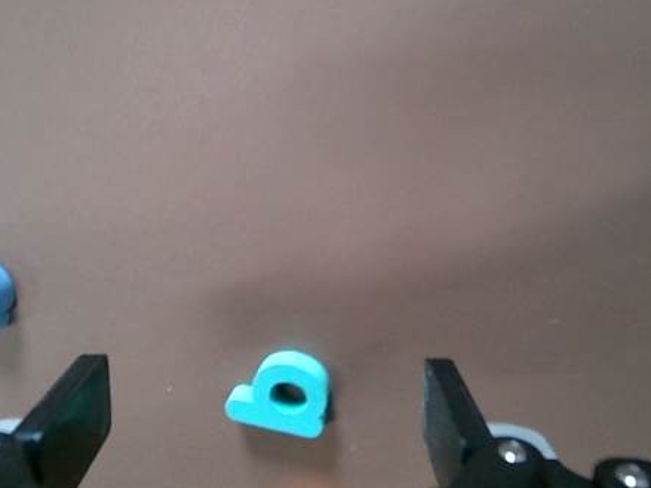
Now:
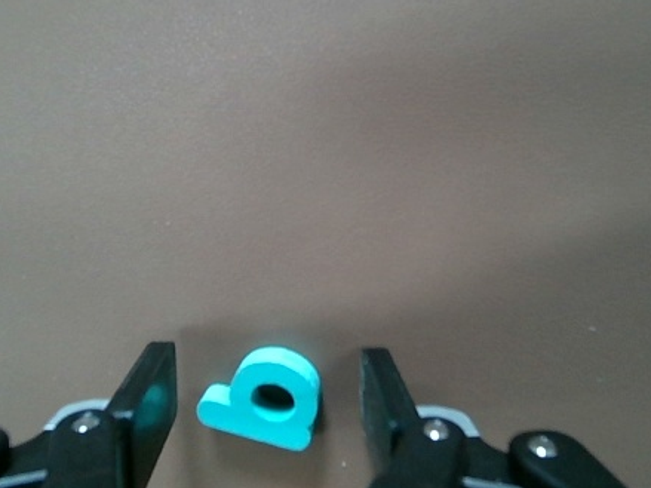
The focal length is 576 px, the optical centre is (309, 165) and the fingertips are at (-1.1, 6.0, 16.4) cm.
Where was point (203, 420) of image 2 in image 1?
[231, 416]
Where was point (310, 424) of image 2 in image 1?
[321, 415]
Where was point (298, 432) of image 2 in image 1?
[311, 422]
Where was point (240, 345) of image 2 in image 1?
[259, 350]
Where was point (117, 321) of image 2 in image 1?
[155, 334]
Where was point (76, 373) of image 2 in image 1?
[122, 381]
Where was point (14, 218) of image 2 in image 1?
[62, 253]
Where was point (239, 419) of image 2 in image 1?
[261, 413]
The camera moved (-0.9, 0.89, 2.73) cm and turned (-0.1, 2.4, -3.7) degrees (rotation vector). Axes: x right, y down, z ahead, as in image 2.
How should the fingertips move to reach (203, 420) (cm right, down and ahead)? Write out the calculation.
In image 1: (231, 416)
Lens distortion: small
Corrected for the turn = (231, 416) rotated by (0.1, -2.4, 3.7) degrees = (190, 410)
Shift in x = 190 - 203 = -13 px
Pixels from centre = 190 - 309 = -119 px
Depth = (focal length * move right - pixels from centre * move ahead) / shift = (576 * (-0.9) - (-119) * 2.73) / (-13) = (-518.4 - (-324.87)) / (-13) = -193.53 / (-13) = 14.9 cm
Right of the camera = (x - centre x) * depth / focal length = (203 - 309) * 14.9 / 576 = -2.7 cm
Down from the camera = (y - centre y) * depth / focal length = (420 - 165) * 14.9 / 576 = 6.6 cm
Offset = (right, down, depth) - fingertips = (-2.7, 6.6, 14.9) - (-1.1, 6.0, 16.4) = (-1.6, 0.6, -1.5) cm
If I closed now, would that point be between the fingertips? yes
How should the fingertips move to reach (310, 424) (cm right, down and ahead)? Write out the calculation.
In image 1: (321, 415)
Lens distortion: small
Corrected for the turn = (321, 415) rotated by (0.1, -2.4, 3.7) degrees = (281, 413)
Shift in x = 281 - 310 = -29 px
Pixels from centre = 281 - 309 = -28 px
Depth = (focal length * move right - pixels from centre * move ahead) / shift = (576 * (-0.9) - (-28) * 2.73) / (-29) = (-518.4 - (-76.44)) / (-29) = -441.96 / (-29) = 15.2 cm
Right of the camera = (x - centre x) * depth / focal length = (310 - 309) * 15.2 / 576 = 0.0 cm
Down from the camera = (y - centre y) * depth / focal length = (424 - 165) * 15.2 / 576 = 6.8 cm
Offset = (right, down, depth) - fingertips = (0.0, 6.8, 15.2) - (-1.1, 6.0, 16.4) = (1.1, 0.8, -1.2) cm
If I closed now, would that point be between the fingertips? yes
